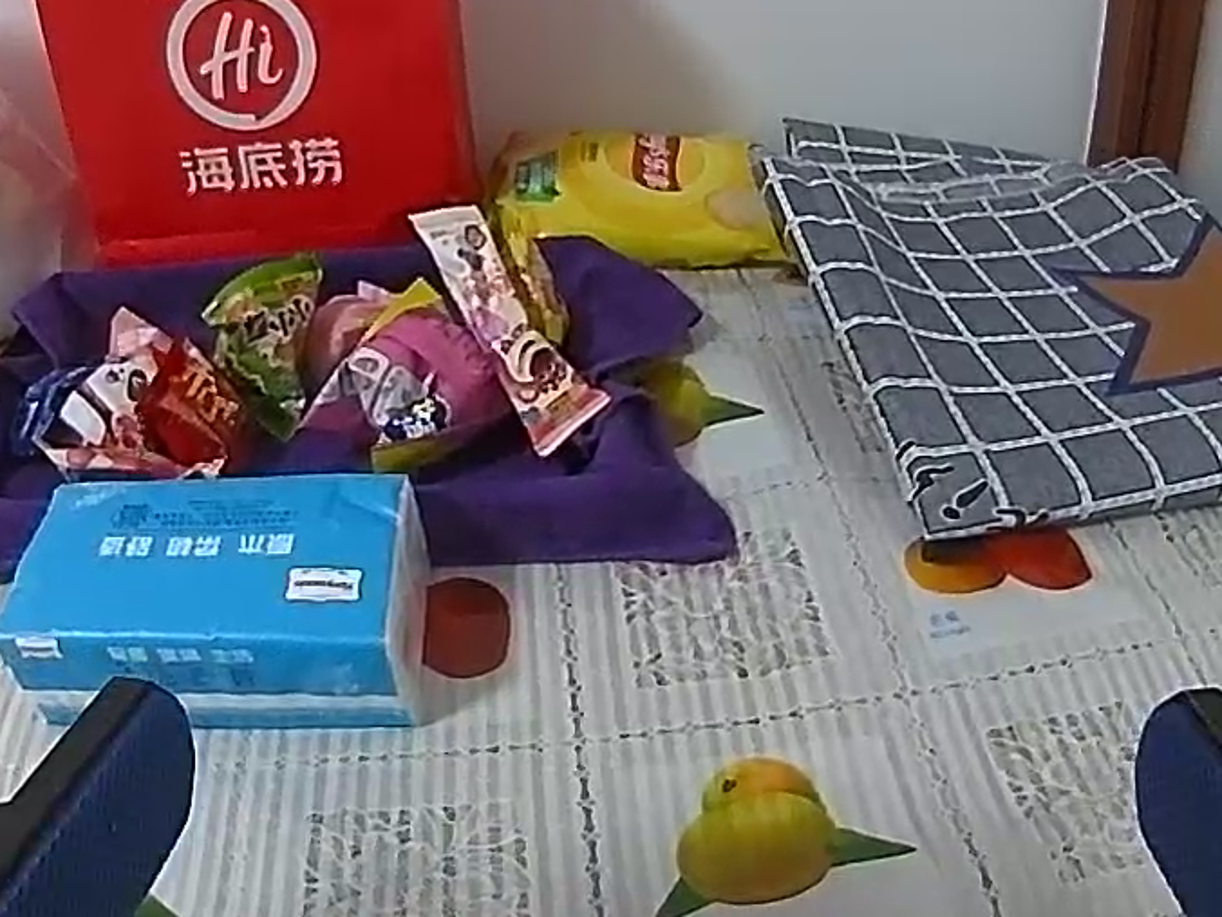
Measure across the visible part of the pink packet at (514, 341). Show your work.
True size ≈ 12.1 cm
Edges: (426, 212), (575, 429)
Size in the image = √((575 − 426)² + (429 − 212)²) = 263 px
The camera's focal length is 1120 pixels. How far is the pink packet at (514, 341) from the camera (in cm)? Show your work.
Depth = focal length × true size / size in the image = 1120 × 12.1 / 263 = 51.5 cm
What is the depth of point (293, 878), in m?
0.332
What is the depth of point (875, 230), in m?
0.605
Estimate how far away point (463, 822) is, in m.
0.355
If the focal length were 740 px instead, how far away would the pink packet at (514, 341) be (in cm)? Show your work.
Depth = focal length × true size / size in the image = 740 × 12.1 / 263 = 34.0 cm
